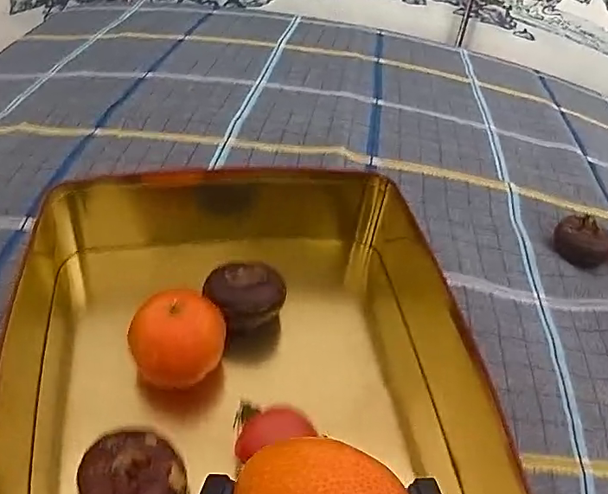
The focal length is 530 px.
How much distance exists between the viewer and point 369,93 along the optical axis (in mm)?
470

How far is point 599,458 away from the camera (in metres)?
0.215

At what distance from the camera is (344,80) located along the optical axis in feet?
1.591

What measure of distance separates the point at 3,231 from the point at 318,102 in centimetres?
26.8

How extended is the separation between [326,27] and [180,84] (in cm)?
24.9

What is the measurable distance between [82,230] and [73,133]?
0.150 m

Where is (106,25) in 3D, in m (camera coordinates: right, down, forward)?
(-0.231, -0.273, 0.567)

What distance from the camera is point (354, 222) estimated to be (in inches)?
11.56

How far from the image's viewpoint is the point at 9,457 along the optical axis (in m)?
0.160

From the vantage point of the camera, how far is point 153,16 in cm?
59.5

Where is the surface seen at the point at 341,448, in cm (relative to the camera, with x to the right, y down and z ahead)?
(0.8, 4.1, 10.3)

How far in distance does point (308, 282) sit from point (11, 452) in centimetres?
16.7

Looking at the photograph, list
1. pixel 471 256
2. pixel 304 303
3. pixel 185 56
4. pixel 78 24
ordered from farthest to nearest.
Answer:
pixel 78 24, pixel 185 56, pixel 471 256, pixel 304 303

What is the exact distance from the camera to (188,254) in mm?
280

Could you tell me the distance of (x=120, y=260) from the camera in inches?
10.70

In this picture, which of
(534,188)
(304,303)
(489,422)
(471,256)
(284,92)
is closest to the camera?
(489,422)

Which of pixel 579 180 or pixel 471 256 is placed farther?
pixel 579 180

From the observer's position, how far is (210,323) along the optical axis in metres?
0.213

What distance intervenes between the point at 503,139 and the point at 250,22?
33.0cm

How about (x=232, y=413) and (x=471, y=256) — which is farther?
(x=471, y=256)

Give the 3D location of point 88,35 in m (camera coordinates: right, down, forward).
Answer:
(-0.243, -0.253, 0.544)
